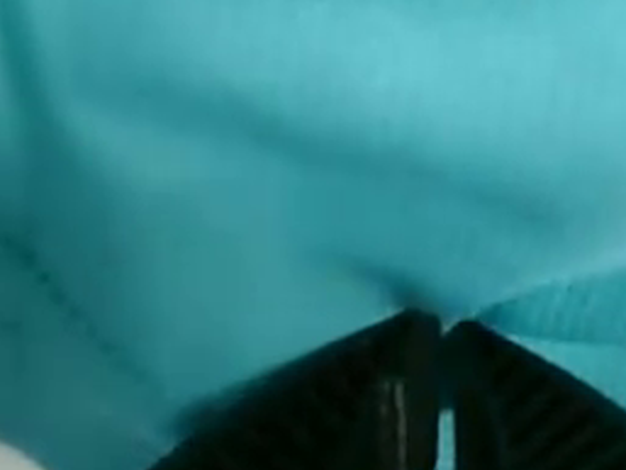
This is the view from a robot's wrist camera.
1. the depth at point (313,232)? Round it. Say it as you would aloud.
thirteen centimetres
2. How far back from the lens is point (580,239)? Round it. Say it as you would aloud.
twelve centimetres
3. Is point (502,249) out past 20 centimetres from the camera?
no
